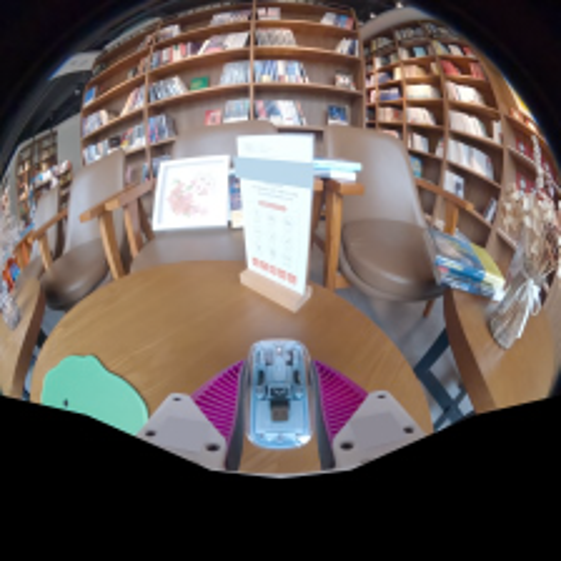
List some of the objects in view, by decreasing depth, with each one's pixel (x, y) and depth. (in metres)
1. book: [416, 166]; 2.101 m
2. book: [214, 116]; 1.432 m
3. book: [336, 113]; 1.383 m
4. white framed picture: [189, 191]; 0.733 m
5. brown leather chair: [214, 244]; 0.659 m
6. brown leather chair: [384, 254]; 0.619 m
7. book: [319, 164]; 0.528 m
8. white sign with wooden base: [274, 171]; 0.223 m

